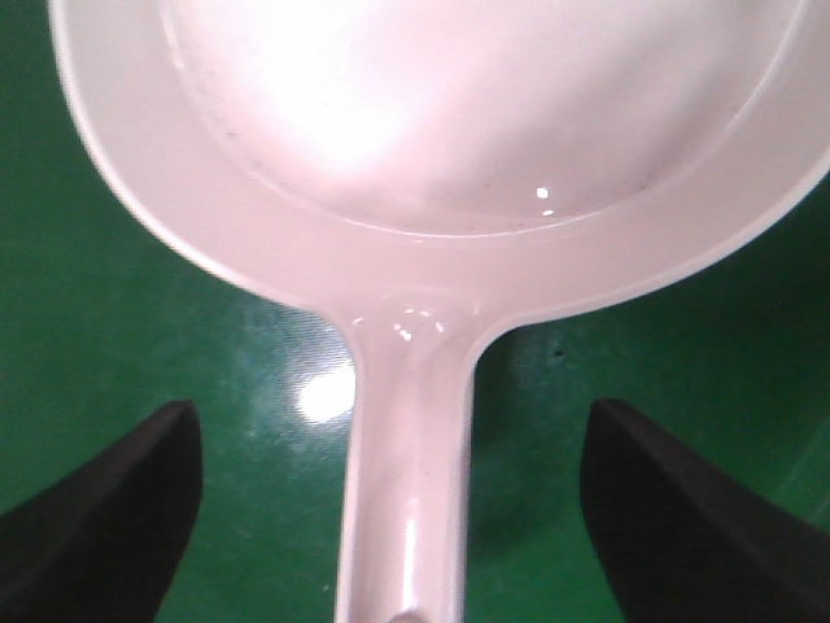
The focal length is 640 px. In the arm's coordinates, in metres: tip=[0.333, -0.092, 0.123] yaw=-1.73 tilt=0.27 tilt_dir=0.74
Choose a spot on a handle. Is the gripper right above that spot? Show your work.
Handle: pixel (407, 470)
Where the gripper would land: (423, 380)
Gap right in the picture ≈ -0.003 m
Gap up in the picture ≈ -0.021 m
Picture right, in the arm's axes = (cos(yaw), sin(yaw)) = (cos(-1.73), sin(-1.73)) = (-0.159, -0.987)
Picture up, in the arm's axes = (-sin(yaw), cos(yaw)) = (0.987, -0.159)
Move = gap right × picture right + gap up × picture up = -0.003 × (-0.159, -0.987) + (-0.021) × (0.987, -0.159) = (-0.020, 0.006) m
Target = tip + move = (0.333, -0.092) + (-0.020, 0.006) = (0.313, -0.086) m
Distance to move = √((-0.020)² + 0.006²) = 0.021 m
Lined up (within 0.02 m)? 0.021 ≥ 0.02, so no
